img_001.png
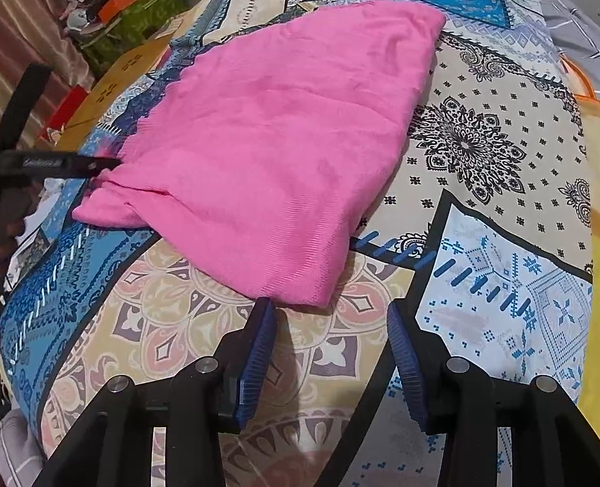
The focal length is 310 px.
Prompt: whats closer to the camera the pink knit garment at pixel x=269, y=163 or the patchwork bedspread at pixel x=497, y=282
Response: patchwork bedspread

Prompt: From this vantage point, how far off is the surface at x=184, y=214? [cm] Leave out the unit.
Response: 15.8

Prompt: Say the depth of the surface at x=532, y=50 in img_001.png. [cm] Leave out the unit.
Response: 22.1

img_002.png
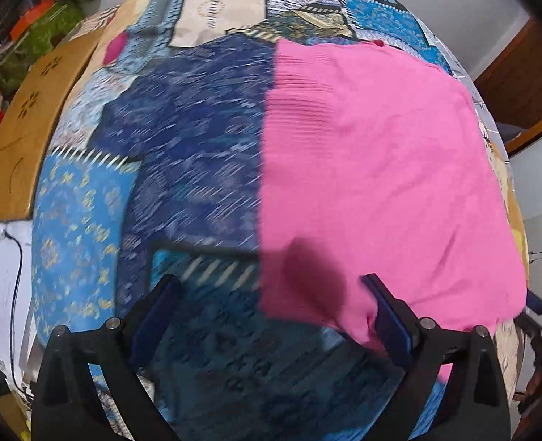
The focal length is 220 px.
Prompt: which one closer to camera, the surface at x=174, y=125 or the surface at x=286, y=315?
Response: surface at x=286, y=315

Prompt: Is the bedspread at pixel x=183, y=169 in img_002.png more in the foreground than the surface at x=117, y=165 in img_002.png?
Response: yes

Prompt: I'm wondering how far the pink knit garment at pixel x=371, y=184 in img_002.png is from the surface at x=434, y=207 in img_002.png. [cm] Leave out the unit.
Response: 5.6

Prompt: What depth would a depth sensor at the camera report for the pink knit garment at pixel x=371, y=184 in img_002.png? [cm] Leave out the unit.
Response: 13.6

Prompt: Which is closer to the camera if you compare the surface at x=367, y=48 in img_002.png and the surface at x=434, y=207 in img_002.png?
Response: surface at x=434, y=207 in img_002.png

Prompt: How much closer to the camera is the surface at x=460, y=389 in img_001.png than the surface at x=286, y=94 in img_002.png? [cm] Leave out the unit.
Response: 8.4

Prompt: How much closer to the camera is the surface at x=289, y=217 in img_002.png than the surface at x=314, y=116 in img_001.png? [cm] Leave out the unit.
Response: 7.1

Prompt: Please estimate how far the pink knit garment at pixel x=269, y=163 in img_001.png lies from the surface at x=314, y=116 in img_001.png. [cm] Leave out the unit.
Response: 5.6

